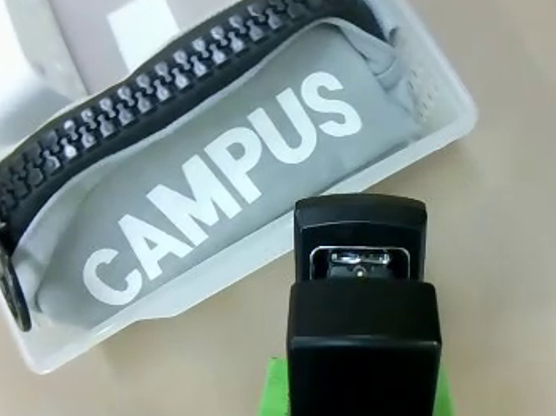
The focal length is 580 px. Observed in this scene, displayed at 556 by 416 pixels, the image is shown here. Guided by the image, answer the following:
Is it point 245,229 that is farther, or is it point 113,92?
point 245,229

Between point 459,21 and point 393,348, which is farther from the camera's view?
point 459,21

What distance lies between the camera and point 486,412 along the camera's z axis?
268 mm

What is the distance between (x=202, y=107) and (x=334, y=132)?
72mm

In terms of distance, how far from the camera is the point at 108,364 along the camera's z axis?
0.990 feet

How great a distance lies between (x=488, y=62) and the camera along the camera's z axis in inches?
11.30

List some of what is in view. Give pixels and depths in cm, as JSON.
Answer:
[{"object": "white lattice-walled basket", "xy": [445, 99], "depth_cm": 21.9}, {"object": "grey soft pouch", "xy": [226, 202], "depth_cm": 25.7}]

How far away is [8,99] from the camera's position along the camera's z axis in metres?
0.250

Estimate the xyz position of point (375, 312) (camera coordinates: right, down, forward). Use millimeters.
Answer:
(18, 20, 107)

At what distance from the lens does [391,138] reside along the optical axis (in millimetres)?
257

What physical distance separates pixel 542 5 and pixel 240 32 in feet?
0.616

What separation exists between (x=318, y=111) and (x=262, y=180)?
0.039 meters

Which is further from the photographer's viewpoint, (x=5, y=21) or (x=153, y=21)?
(x=153, y=21)

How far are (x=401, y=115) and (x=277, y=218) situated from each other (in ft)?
0.237

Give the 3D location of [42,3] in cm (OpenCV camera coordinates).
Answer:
(-14.0, -12.0, 30.7)

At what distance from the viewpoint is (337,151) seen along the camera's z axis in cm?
26.1

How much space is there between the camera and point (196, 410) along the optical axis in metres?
0.291

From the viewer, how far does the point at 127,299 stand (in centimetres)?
24.8
